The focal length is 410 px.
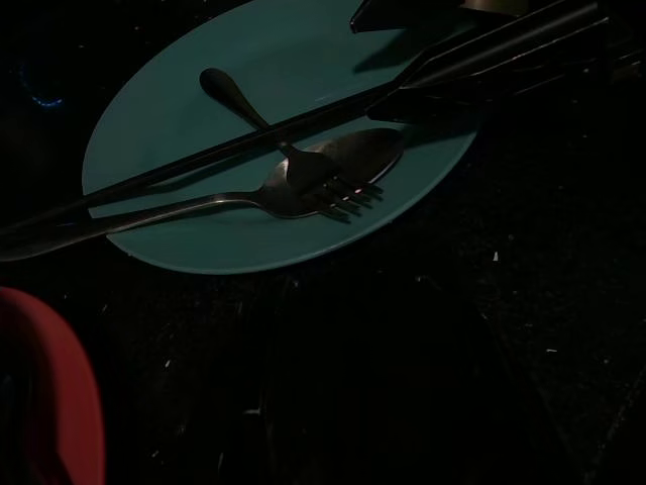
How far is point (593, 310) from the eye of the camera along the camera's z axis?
12.6cm

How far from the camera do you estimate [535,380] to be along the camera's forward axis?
11.8 cm

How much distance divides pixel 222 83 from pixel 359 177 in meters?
0.132

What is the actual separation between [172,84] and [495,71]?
20.5 centimetres

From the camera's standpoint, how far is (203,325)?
0.520 ft

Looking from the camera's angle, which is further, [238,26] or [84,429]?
[238,26]

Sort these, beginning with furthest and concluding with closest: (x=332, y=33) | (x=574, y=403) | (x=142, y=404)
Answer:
(x=332, y=33), (x=142, y=404), (x=574, y=403)

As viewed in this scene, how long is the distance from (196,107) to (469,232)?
18.4 cm

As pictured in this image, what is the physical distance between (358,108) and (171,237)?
0.109 m

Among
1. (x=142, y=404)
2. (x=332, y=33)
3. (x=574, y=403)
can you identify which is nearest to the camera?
(x=574, y=403)

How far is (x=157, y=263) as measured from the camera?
0.168 metres

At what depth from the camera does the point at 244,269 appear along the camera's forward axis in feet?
0.507

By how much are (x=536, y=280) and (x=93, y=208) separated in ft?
0.660

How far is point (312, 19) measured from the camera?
26.6 centimetres

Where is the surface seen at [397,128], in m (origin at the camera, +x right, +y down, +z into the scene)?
(0.033, -0.051, 0.190)

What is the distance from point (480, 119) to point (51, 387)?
194 mm

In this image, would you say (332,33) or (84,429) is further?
(332,33)

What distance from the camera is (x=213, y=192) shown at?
0.201 meters

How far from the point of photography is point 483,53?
0.137 meters

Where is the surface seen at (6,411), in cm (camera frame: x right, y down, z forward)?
(-11.0, 6.0, 13.8)

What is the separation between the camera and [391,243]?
158 mm

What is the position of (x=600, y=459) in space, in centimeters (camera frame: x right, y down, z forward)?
(7.1, 5.8, 10.5)

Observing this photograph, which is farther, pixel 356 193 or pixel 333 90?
pixel 333 90
